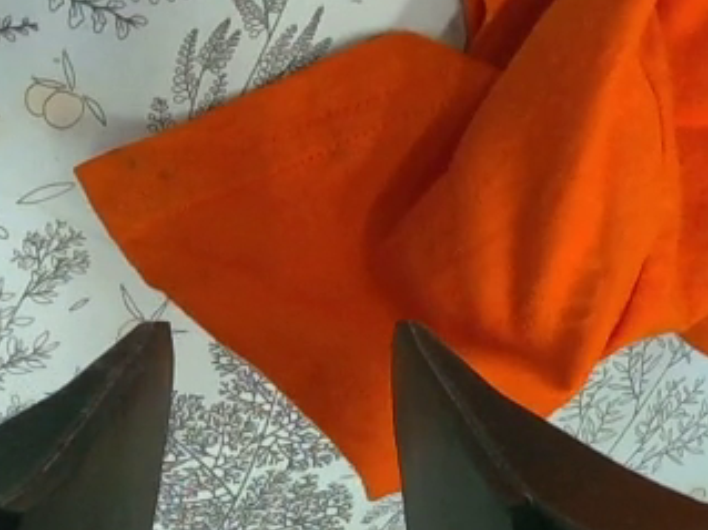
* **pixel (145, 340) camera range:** 0.13 meters
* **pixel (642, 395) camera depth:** 0.30 meters
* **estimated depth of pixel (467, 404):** 0.10 meters
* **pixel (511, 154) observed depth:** 0.19 meters
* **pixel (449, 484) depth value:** 0.10 meters
